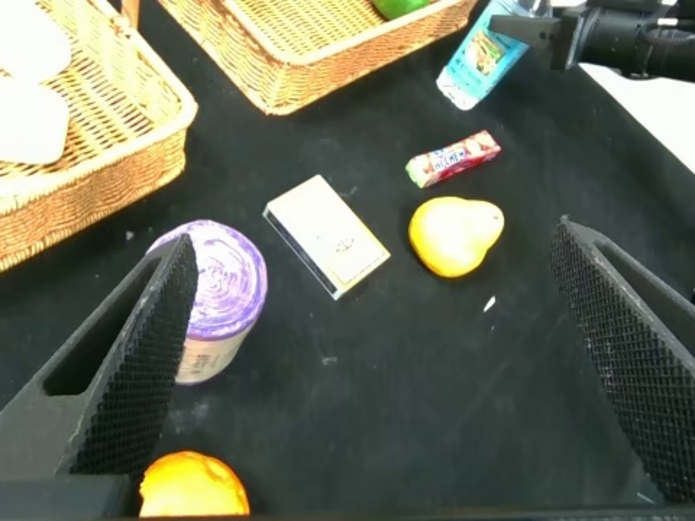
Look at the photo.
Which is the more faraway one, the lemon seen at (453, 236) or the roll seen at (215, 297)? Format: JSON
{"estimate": "lemon"}

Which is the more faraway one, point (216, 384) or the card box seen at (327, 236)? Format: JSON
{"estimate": "card box seen at (327, 236)"}

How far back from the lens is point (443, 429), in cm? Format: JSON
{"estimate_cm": 36.8}

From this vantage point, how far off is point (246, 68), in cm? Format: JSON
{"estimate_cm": 42.3}

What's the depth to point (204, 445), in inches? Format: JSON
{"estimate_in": 11.7}

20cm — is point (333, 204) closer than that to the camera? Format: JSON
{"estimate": false}

